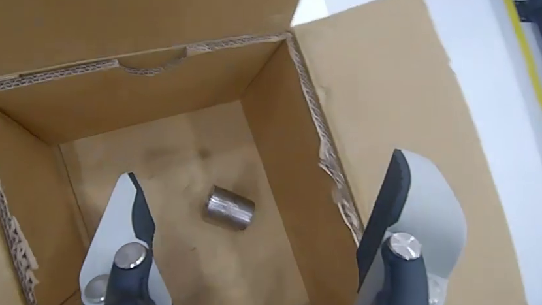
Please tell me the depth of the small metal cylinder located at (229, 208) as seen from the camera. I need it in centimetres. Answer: ~35.6 centimetres
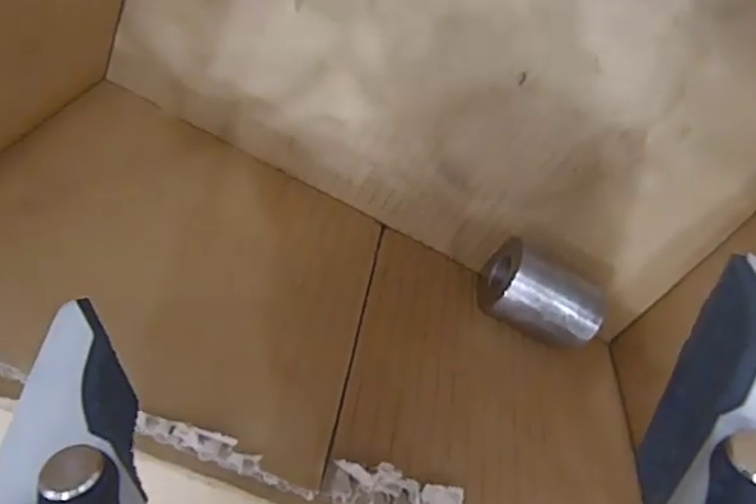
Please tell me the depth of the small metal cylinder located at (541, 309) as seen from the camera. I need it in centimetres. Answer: ~28.4 centimetres
